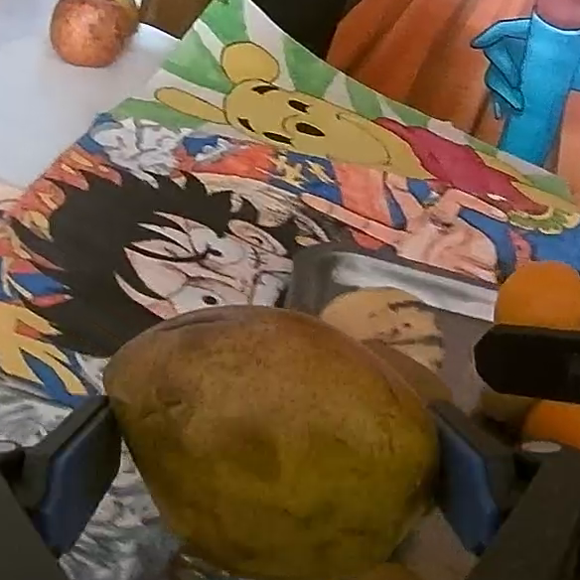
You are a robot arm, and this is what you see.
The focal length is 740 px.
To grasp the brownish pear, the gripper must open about 4.9 cm.
